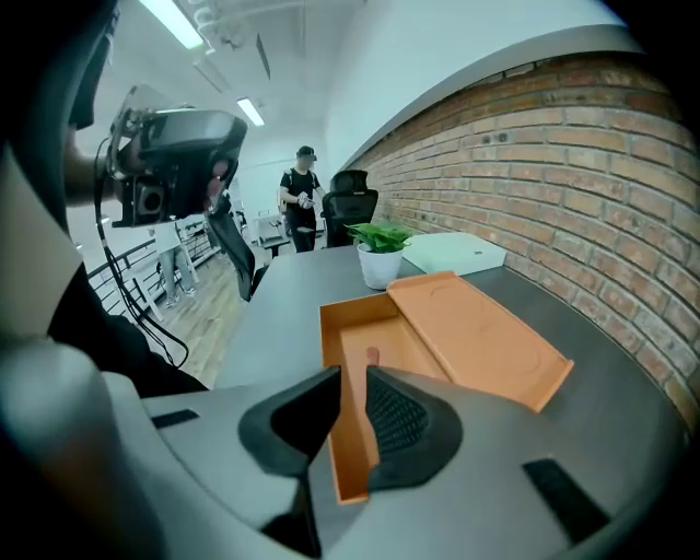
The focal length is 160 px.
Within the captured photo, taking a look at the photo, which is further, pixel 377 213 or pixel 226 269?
pixel 226 269

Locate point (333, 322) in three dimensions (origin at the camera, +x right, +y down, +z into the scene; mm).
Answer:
(-29, 66, 279)

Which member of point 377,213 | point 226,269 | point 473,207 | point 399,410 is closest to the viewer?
point 399,410

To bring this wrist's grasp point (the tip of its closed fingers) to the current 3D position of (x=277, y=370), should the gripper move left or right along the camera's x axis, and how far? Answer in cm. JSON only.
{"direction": "left", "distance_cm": 10.5}

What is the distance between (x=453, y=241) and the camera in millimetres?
532

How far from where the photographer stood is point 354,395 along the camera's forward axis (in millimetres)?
188

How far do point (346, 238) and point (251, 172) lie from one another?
13.668 ft

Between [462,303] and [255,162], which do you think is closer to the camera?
[462,303]

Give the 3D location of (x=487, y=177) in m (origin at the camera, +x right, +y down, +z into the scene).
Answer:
(0.512, -0.398, 0.445)

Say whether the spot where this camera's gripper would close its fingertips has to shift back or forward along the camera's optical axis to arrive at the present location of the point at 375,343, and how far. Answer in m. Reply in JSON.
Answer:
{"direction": "forward", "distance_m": 0.150}

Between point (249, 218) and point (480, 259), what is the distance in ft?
16.586

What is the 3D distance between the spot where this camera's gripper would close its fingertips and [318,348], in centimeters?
17.0

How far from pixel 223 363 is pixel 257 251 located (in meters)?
4.232

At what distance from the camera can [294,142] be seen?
3321mm

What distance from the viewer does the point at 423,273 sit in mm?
464

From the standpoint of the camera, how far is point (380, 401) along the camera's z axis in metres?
0.086

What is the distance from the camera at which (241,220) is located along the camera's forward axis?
3.953 m

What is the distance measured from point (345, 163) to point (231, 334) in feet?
8.286

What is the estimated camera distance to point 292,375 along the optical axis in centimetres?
21.8

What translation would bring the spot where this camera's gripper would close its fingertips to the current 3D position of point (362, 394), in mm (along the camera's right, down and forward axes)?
(23, 88, 82)

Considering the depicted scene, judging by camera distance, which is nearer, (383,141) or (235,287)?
(383,141)

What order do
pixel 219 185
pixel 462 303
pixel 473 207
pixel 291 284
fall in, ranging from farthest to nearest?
pixel 473 207 → pixel 291 284 → pixel 462 303 → pixel 219 185

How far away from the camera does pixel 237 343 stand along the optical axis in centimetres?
27.0

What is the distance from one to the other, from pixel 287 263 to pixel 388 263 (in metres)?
0.431

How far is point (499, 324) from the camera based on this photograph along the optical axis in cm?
17.5

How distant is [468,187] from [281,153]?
4681mm

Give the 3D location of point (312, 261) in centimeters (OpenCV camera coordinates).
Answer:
(-14.3, -8.4, 61.1)
